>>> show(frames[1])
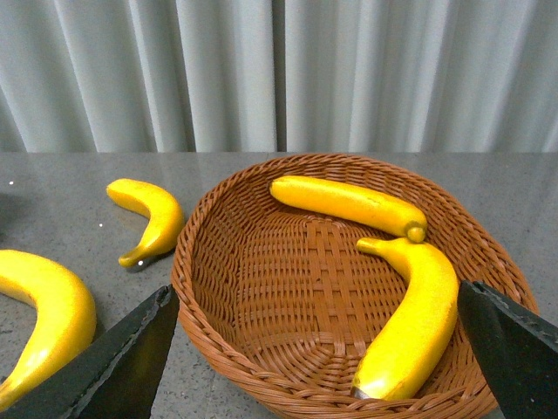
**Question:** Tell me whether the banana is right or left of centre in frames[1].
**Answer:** right

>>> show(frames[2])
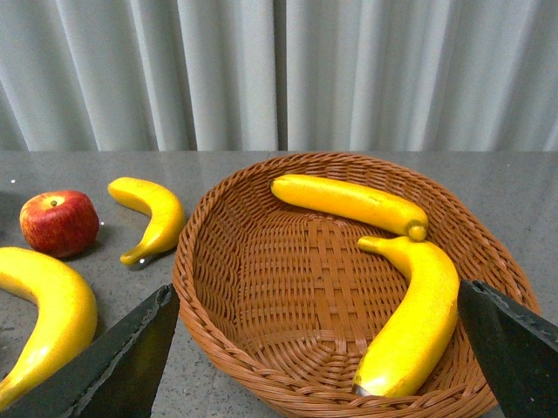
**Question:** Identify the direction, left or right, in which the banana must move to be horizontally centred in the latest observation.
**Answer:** right

